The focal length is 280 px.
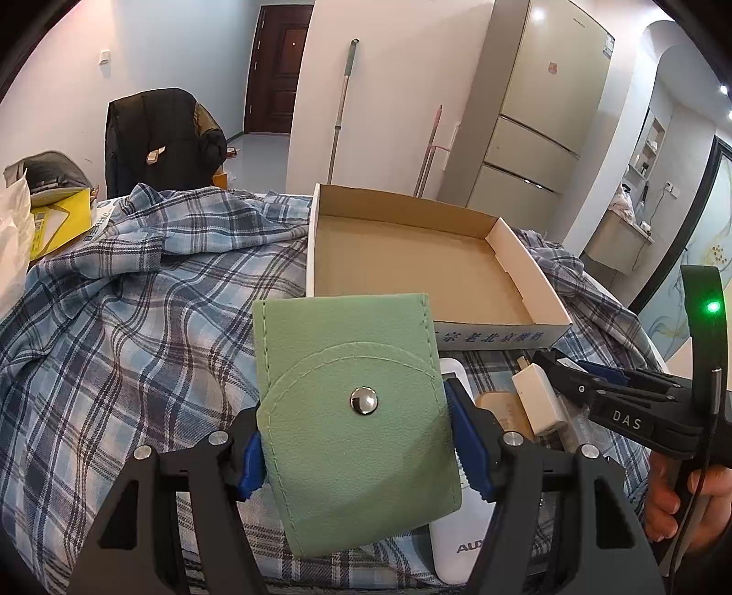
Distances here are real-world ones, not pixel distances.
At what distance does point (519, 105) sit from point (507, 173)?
34.6 cm

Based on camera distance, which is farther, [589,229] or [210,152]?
[589,229]

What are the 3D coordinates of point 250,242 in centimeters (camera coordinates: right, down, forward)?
(-11.4, -6.6, 25.7)

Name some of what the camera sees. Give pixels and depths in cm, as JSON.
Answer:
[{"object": "green pouch", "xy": [357, 412], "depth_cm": 8.9}]

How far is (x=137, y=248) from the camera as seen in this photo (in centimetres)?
17.0

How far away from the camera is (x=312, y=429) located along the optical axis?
84mm

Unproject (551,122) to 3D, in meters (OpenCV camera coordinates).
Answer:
(0.846, -0.847, 0.856)

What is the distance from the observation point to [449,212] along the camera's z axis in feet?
1.053

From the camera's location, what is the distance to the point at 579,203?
1.222 metres

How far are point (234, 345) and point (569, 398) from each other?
254 millimetres

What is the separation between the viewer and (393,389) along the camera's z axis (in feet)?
0.310

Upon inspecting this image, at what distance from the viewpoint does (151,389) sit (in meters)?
0.129

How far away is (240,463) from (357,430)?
3.9 centimetres

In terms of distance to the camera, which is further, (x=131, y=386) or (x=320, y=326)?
(x=131, y=386)

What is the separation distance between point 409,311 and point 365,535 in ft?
0.286

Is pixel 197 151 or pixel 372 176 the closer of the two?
pixel 197 151

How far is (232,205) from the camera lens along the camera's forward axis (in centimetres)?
26.5

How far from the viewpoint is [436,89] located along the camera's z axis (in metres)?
1.165
